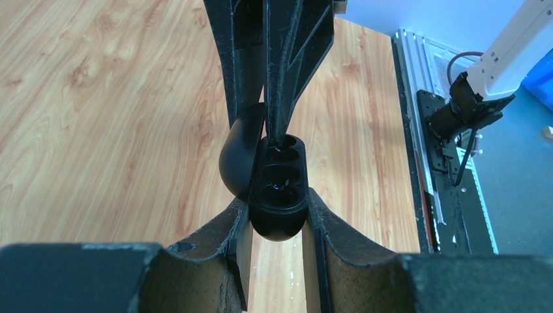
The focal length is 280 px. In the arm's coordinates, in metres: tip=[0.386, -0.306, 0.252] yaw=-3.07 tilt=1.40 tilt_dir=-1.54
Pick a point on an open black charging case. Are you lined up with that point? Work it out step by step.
Open black charging case: at (280, 189)
Spot straight below the gripper: (278, 192)
Offset right in the picture ≈ -0.006 m
Offset up in the picture ≈ -0.010 m
Picture right, in the arm's axes = (cos(yaw), sin(yaw)) = (cos(-3.07), sin(-3.07)) = (-0.997, -0.072)
Picture up, in the arm's axes = (-sin(yaw), cos(yaw)) = (0.072, -0.997)
Move = offset right * picture right + offset up * picture up = -0.006 * (-0.997, -0.072) + (-0.010) * (0.072, -0.997) = (0.005, 0.010) m
Target = tip + move = (0.386, -0.306) + (0.005, 0.010) = (0.391, -0.296) m
Length of the move = sqrt(0.005^2 + 0.010^2) = 0.011 m
Lined up (within 0.02 m)? 0.011 < 0.02, so yes
